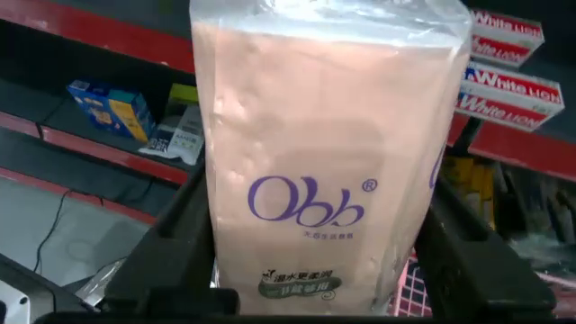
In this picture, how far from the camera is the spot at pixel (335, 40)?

Approximately 2.4 inches.

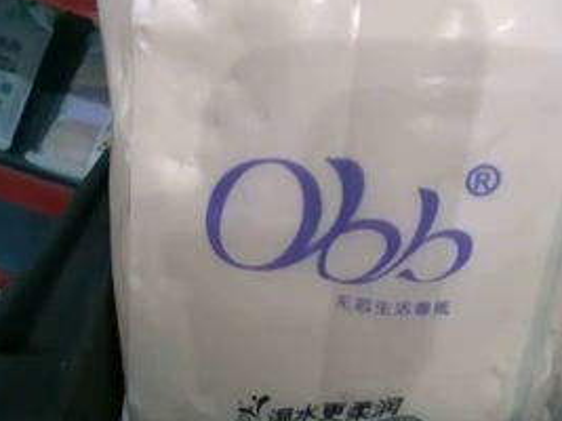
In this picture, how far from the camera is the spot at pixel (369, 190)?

Approximately 3.0 inches.

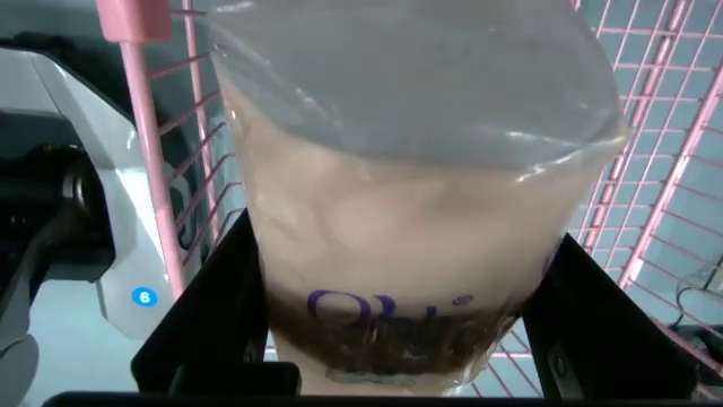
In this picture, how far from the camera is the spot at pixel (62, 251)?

Approximately 29.4 inches.

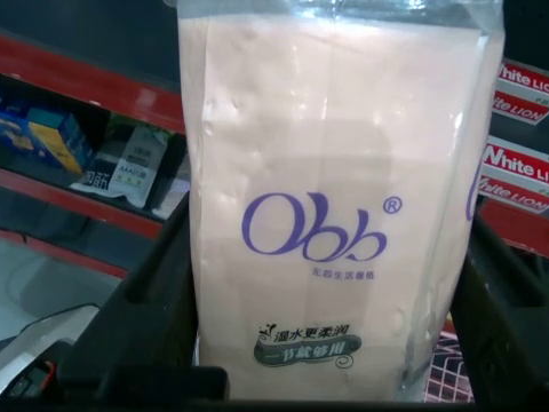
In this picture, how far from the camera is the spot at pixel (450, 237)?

Approximately 3.2 inches.

